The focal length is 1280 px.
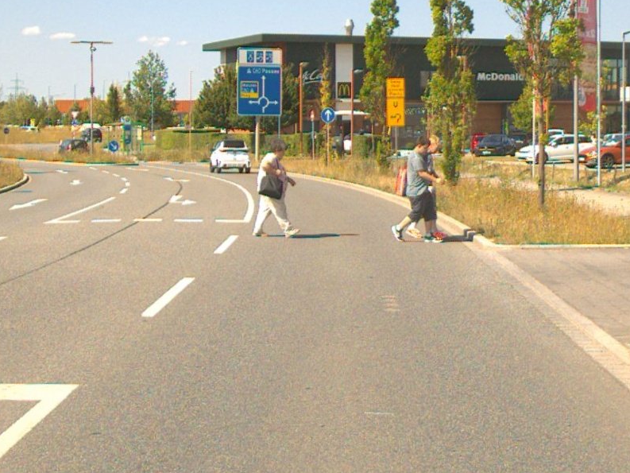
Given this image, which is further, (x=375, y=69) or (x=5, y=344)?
(x=375, y=69)

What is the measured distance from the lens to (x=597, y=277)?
1438 cm

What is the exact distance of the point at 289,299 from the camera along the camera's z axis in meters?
12.5

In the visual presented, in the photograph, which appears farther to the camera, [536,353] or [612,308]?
[612,308]

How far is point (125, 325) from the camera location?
10.6 metres

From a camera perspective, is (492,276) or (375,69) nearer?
(492,276)

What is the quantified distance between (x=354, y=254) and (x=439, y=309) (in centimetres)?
547

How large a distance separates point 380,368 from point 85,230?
1297 centimetres

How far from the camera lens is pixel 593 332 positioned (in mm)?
10512

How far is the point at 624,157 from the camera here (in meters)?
56.6

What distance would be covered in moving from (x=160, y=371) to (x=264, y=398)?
1.18 meters

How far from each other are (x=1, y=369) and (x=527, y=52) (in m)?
15.5

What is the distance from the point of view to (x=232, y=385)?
8164mm

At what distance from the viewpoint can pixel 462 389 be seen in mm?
8040

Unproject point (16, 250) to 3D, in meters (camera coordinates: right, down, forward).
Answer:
(-4.09, 0.17, 17.65)

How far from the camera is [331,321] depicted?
11040mm

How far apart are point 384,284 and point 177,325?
12.0ft

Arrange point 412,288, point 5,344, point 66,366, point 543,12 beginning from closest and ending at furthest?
point 66,366 < point 5,344 < point 412,288 < point 543,12

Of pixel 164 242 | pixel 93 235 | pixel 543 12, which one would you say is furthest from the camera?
pixel 543 12

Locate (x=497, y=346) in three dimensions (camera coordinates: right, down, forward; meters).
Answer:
(1.38, 0.79, 9.79)

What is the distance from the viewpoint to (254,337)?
997 centimetres

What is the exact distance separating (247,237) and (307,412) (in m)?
12.4

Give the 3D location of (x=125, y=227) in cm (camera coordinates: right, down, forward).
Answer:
(-320, -15, 2169)
